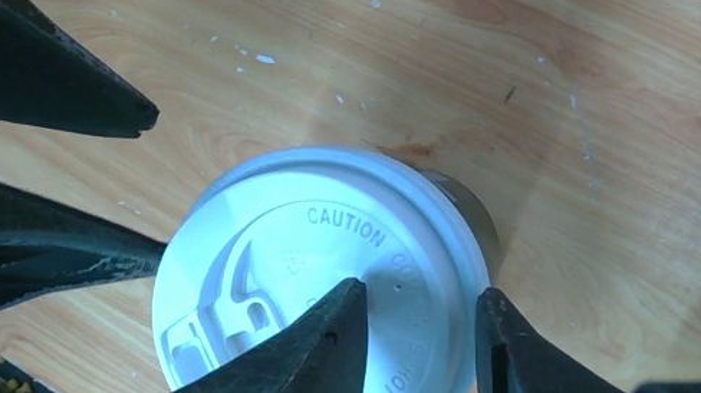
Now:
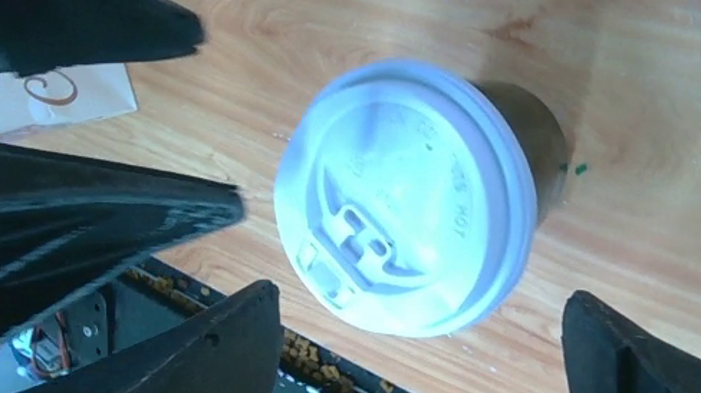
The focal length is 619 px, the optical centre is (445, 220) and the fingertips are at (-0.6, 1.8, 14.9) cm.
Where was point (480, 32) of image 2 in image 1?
[374, 147]
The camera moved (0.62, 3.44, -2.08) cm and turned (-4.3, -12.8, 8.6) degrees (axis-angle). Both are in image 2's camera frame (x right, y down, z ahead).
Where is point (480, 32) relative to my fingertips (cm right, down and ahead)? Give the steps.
Same point in image 1: (374, 147)
Lens distortion: small
With the camera's turn undone = (374, 147) rotated by (4.3, 12.8, -8.6) degrees = (499, 101)
Disparity in y = 101 - 32 = 69 px
Pixels from centre = 101 - 220 = -119 px
Depth = (focal length * move down - pixels from centre * move ahead) / disparity = (619 * 3.44 - (-119) * (-2.08)) / 69 = (2129.36 - 247.52) / 69 = 1881.84 / 69 = 27.3 cm
Right of the camera = (x - centre x) * depth / focal length = (480 - 445) * 27.3 / 619 = 1.5 cm
Down from the camera = (y - centre y) * depth / focal length = (32 - 220) * 27.3 / 619 = -8.3 cm
Offset = (right, down, depth) - fingertips = (1.5, -8.3, 27.3) - (-0.6, 1.8, 14.9) = (2.1, -10.1, 12.4) cm
Is that point where the fingertips would close? no
